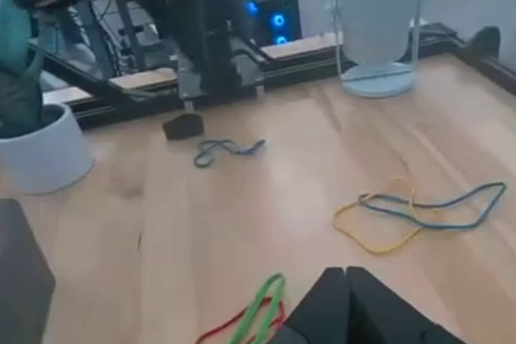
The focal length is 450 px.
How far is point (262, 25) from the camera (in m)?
2.548
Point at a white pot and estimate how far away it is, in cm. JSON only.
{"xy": [45, 157], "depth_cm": 50.7}
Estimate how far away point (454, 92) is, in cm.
61.1
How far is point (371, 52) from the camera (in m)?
0.611
